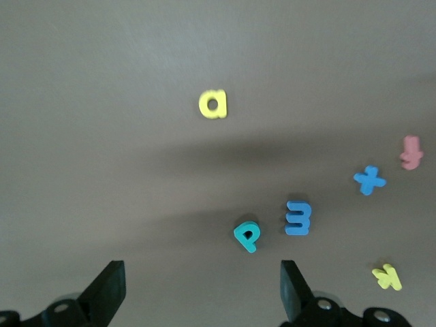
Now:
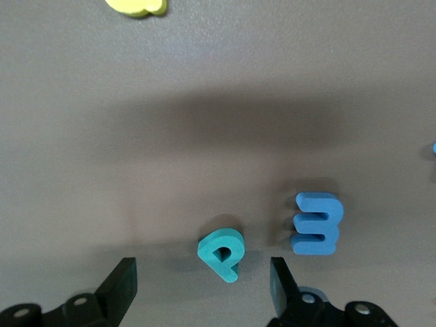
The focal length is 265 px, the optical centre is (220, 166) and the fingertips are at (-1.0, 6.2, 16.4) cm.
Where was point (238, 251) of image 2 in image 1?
[256, 233]
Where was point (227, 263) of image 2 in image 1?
[250, 241]
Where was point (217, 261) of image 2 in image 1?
[245, 239]
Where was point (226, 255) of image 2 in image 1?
[250, 235]
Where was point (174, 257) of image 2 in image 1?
[220, 237]
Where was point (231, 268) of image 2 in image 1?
[252, 243]
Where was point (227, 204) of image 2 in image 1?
[250, 207]
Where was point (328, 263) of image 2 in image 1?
[305, 240]
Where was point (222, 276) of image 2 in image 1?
[247, 249]
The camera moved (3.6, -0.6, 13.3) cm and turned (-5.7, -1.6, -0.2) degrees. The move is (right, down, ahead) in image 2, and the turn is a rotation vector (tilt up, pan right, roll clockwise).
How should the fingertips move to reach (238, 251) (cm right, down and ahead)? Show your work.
Match in image 1: (256, 233)
Lens distortion: small
With the camera's turn undone = (256, 233) rotated by (5.7, 1.6, 0.2) degrees = (263, 206)
Parallax in y = 206 - 251 = -45 px
Pixels from centre = 206 - 166 = 40 px
Depth = (focal length * move down - pixels from centre * move ahead) / parallax = (265 * (-0.6) - 40 * 13.3) / (-45) = (-159 - 532) / (-45) = -691 / (-45) = 15.4 cm
Right of the camera = (x - centre x) * depth / focal length = (238 - 220) * 15.4 / 265 = 1.0 cm
Down from the camera = (y - centre y) * depth / focal length = (251 - 166) * 15.4 / 265 = 4.9 cm
From the fingertips = (right, down, depth) - fingertips = (1.0, 4.9, 15.4) - (-1.0, 6.2, 16.4) = (2.0, -1.3, -1.0) cm
If I closed now, would that point be between the fingertips? maybe
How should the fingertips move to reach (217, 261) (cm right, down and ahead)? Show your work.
Match in image 1: (245, 239)
Lens distortion: small
With the camera's turn undone = (245, 239) rotated by (5.7, 1.6, 0.2) degrees = (252, 212)
Parallax in y = 212 - 261 = -49 px
Pixels from centre = 212 - 166 = 46 px
Depth = (focal length * move down - pixels from centre * move ahead) / parallax = (265 * (-0.6) - 46 * 13.3) / (-49) = (-159 - 611.8) / (-49) = -770.8 / (-49) = 15.7 cm
Right of the camera = (x - centre x) * depth / focal length = (217 - 220) * 15.7 / 265 = -0.2 cm
Down from the camera = (y - centre y) * depth / focal length = (261 - 166) * 15.7 / 265 = 5.6 cm
From the fingertips = (right, down, depth) - fingertips = (-0.2, 5.6, 15.7) - (-1.0, 6.2, 16.4) = (0.8, -0.6, -0.7) cm
If I closed now, would that point be between the fingertips? yes
